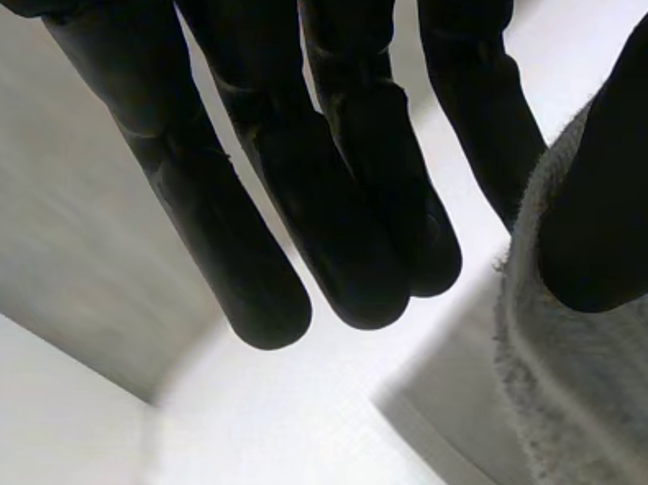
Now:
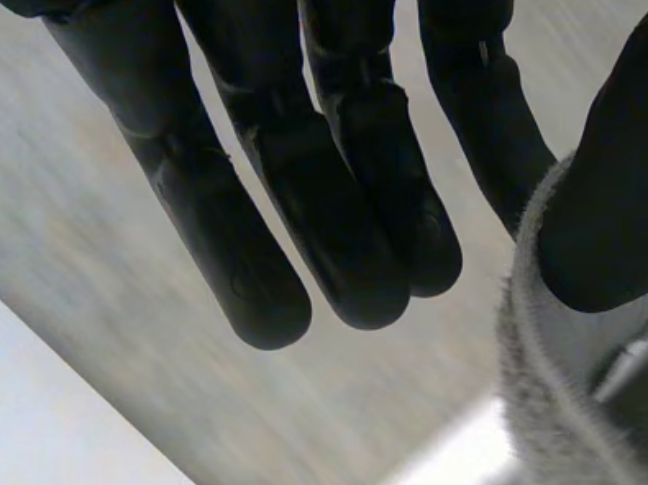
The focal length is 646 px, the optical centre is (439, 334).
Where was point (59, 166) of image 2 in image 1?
out of view
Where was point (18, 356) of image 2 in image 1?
out of view
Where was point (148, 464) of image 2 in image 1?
out of view
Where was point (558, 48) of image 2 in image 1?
out of view
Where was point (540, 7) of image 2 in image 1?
out of view
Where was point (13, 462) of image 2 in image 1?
out of view
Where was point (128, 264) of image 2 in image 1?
out of view
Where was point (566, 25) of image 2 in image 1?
out of view
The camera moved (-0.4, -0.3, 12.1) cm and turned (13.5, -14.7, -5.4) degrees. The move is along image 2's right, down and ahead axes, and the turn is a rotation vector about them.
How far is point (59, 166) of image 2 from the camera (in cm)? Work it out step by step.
Same point in image 1: out of view, so can't triangulate
Depth ≈ 58.4 cm
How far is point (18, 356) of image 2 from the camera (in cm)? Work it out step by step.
Same point in image 1: out of view, so can't triangulate
Depth ≈ 56.0 cm
